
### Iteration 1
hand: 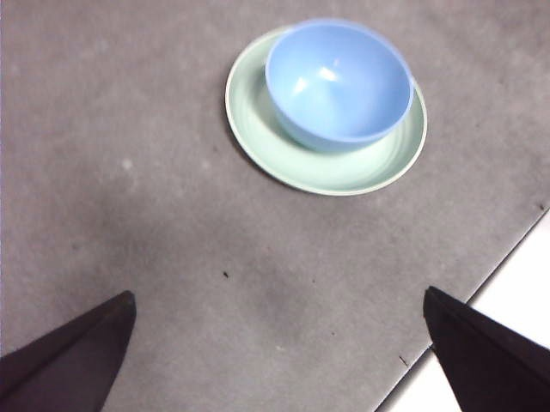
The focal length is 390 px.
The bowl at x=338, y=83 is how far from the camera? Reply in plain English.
The bowl at x=338, y=83 appears at a camera distance of 41.5 cm.

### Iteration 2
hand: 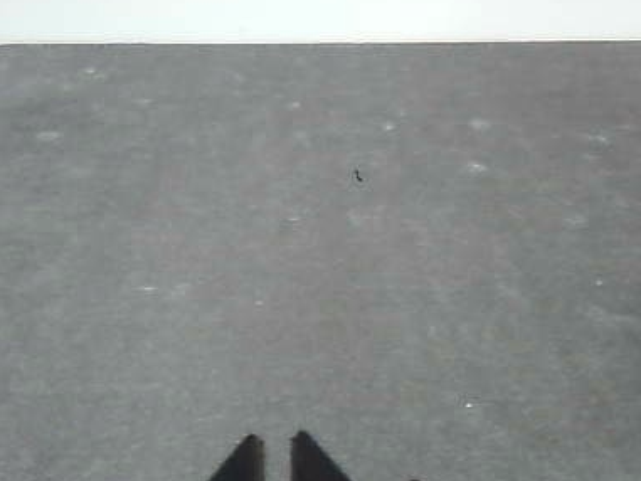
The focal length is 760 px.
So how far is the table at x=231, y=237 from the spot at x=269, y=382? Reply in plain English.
The vector from the table at x=231, y=237 to the spot at x=269, y=382 has a length of 12.1 cm.
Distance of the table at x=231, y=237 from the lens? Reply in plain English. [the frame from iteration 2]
The photo places the table at x=231, y=237 at a depth of 41.3 cm.
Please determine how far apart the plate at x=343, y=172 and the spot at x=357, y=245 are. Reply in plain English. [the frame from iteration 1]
Measured in 3D, the distance from the plate at x=343, y=172 to the spot at x=357, y=245 is 7.2 cm.
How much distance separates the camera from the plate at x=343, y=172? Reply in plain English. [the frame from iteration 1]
Looking through the camera, the plate at x=343, y=172 is about 37.4 cm away.
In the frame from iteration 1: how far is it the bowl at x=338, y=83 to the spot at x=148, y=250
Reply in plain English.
A straight line from the bowl at x=338, y=83 to the spot at x=148, y=250 would be 25.6 cm long.
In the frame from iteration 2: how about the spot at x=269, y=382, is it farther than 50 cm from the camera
No
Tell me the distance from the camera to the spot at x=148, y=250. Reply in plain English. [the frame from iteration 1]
By my estimate, the spot at x=148, y=250 is 32.4 cm from the camera.
